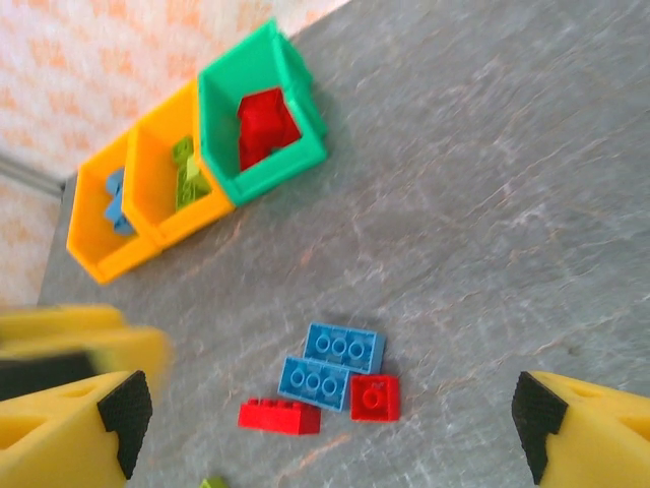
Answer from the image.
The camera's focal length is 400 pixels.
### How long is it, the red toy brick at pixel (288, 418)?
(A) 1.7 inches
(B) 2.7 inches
B

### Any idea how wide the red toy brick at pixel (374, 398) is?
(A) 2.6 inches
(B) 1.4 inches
B

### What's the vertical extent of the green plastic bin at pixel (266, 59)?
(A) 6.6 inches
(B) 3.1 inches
B

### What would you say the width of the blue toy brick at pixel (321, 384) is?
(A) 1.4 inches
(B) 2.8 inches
A

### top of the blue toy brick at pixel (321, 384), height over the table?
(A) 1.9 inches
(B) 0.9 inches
B

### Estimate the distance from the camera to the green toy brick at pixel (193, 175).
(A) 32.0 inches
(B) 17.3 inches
B

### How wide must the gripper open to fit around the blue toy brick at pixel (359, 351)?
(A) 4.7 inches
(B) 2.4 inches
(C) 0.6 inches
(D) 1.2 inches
D

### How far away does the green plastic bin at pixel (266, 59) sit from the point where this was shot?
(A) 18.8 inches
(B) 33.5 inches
A

